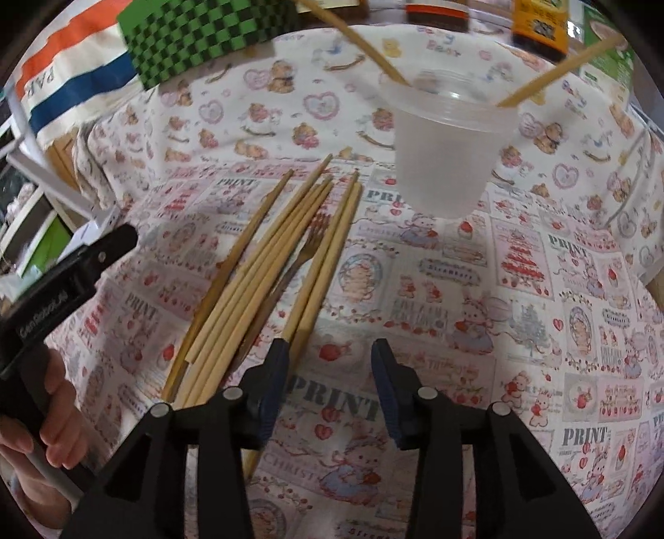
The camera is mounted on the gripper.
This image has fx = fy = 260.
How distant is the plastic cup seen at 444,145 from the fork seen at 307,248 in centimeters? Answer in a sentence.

Between the fork seen at 307,248 and the plastic cup seen at 444,145, the distance is 11.7 cm.

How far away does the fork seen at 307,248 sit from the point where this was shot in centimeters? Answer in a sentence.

From the lens, the fork seen at 307,248 is about 18.1 cm away.

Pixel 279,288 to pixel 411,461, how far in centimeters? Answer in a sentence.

The direct distance between pixel 279,288 and pixel 411,461 works out to 12.9 cm.

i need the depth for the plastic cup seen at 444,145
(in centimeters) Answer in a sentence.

The estimated depth of the plastic cup seen at 444,145 from the camera is 12.7 cm.

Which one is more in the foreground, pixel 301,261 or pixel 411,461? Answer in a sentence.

Between pixel 301,261 and pixel 411,461, the one more in the foreground is pixel 411,461.

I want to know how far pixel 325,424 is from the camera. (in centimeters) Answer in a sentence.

The range from the camera to pixel 325,424 is 11.4 cm.

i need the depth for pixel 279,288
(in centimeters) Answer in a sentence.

The distance from the camera to pixel 279,288 is 16.4 cm.

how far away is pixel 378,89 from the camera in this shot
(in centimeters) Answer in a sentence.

From the viewpoint of this photo, pixel 378,89 is 17.5 cm away.

